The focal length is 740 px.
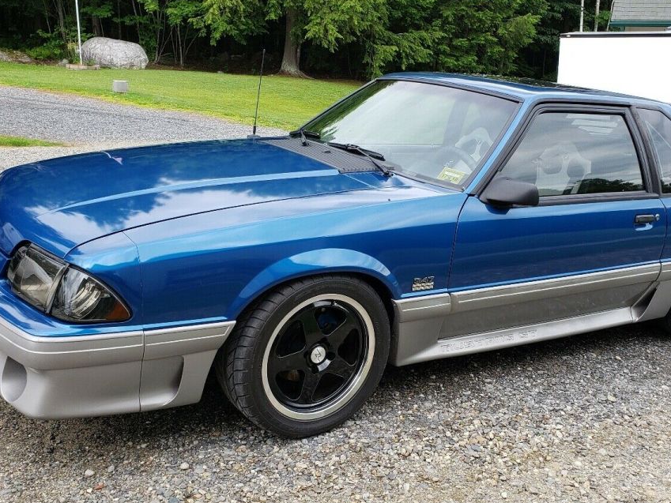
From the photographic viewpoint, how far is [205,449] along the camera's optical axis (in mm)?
2995

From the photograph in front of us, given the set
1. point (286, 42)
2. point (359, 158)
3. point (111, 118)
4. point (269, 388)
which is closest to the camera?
point (269, 388)

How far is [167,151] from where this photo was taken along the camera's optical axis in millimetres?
3851

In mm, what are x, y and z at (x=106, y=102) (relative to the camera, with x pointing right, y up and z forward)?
(-4922, 3222, 16292)

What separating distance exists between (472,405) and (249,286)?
4.39 ft

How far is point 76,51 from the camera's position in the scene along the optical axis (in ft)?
99.6

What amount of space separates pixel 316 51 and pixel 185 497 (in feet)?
118

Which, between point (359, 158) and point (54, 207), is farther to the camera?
point (359, 158)

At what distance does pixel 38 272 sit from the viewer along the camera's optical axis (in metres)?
2.72

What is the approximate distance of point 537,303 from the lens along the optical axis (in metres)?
3.62

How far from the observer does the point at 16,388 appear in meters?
2.69

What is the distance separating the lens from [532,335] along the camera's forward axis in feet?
12.0

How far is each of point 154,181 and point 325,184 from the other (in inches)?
28.7

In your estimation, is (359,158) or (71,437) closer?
(71,437)

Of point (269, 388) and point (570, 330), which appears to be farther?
point (570, 330)

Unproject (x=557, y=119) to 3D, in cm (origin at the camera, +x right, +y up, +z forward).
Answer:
(115, 68, 375)

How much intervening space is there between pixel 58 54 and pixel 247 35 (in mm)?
8371

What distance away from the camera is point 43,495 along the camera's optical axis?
2667mm

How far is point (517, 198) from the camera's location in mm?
3250

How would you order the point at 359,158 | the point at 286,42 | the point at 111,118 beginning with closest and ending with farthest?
the point at 359,158 < the point at 111,118 < the point at 286,42

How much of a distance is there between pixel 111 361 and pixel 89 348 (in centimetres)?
9

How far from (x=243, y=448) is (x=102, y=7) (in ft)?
114

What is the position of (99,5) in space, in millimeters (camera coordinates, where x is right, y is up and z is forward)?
(-10892, 11377, 34971)
